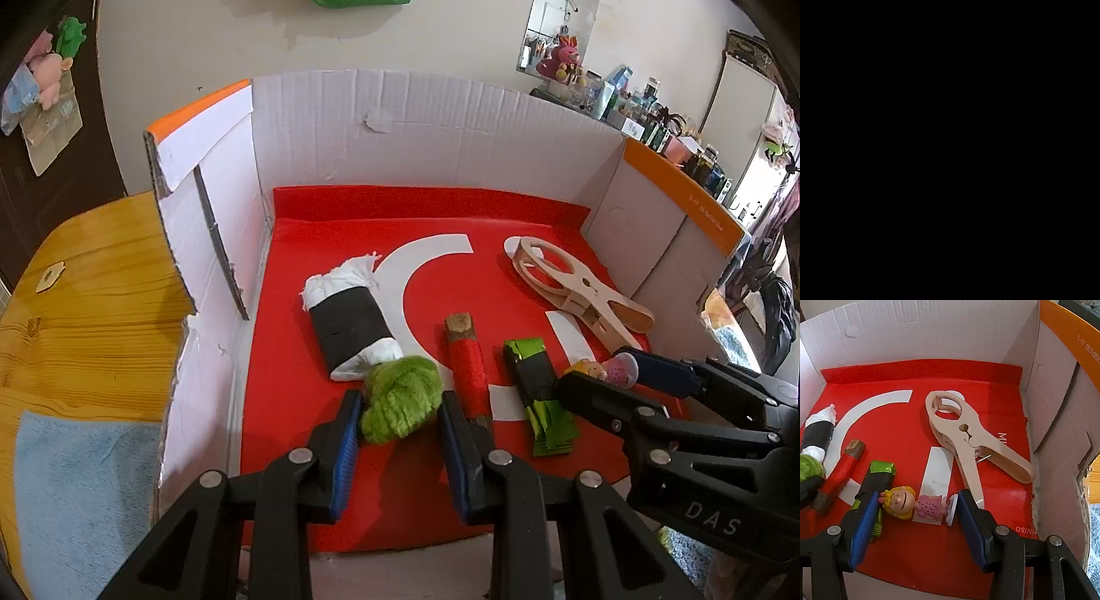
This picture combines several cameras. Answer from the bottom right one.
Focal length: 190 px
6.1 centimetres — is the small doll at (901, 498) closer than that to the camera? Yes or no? No.
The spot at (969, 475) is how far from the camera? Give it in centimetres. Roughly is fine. 12
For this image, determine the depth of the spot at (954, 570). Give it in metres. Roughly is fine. 0.10
